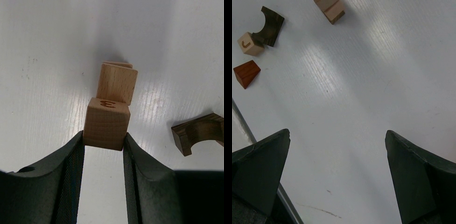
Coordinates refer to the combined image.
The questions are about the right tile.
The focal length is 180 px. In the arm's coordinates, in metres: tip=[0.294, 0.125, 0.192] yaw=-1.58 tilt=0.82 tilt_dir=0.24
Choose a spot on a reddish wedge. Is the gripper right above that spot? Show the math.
Reddish wedge: pixel (246, 74)
Going straight down, the gripper lands at: (368, 112)
Error right in the image ≈ -0.238 m
Error up in the image ≈ 0.072 m
Image right, in the arm's axes = (cos(yaw), sin(yaw)) = (cos(-1.58), sin(-1.58)) = (-0.009, -1.000)
Image up, in the arm's axes = (-sin(yaw), cos(yaw)) = (1.000, -0.009)
Move = error right × image right + error up × image up = -0.238 × (-0.009, -1.000) + 0.072 × (1.000, -0.009) = (0.074, 0.237) m
New position = tip + move = (0.294, 0.125) + (0.074, 0.237) = (0.368, 0.362) m
Length of the move = √(0.074² + 0.237²) = 0.248 m
Lined up (within 0.02 m)? 0.248 ≥ 0.02, so no
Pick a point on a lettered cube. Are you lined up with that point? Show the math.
Lettered cube: pixel (249, 43)
Going straight down, the gripper lands at: (368, 112)
Error right in the image ≈ -0.219 m
Error up in the image ≈ 0.127 m
Image right, in the arm's axes = (cos(yaw), sin(yaw)) = (cos(-1.58), sin(-1.58)) = (-0.009, -1.000)
Image up, in the arm's axes = (-sin(yaw), cos(yaw)) = (1.000, -0.009)
Move = error right × image right + error up × image up = -0.219 × (-0.009, -1.000) + 0.127 × (1.000, -0.009) = (0.129, 0.218) m
New position = tip + move = (0.294, 0.125) + (0.129, 0.218) = (0.423, 0.343) m
Length of the move = √(0.129² + 0.218²) = 0.253 m
Lined up (within 0.02 m)? 0.253 ≥ 0.02, so no
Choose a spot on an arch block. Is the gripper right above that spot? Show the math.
Arch block: pixel (270, 21)
Going straight down, the gripper lands at: (368, 112)
Error right in the image ≈ -0.179 m
Error up in the image ≈ 0.166 m
Image right, in the arm's axes = (cos(yaw), sin(yaw)) = (cos(-1.58), sin(-1.58)) = (-0.009, -1.000)
Image up, in the arm's axes = (-sin(yaw), cos(yaw)) = (1.000, -0.009)
Move = error right × image right + error up × image up = -0.179 × (-0.009, -1.000) + 0.166 × (1.000, -0.009) = (0.168, 0.178) m
New position = tip + move = (0.294, 0.125) + (0.168, 0.178) = (0.462, 0.303) m
Length of the move = √(0.168² + 0.178²) = 0.245 m
Lined up (within 0.02 m)? 0.245 ≥ 0.02, so no
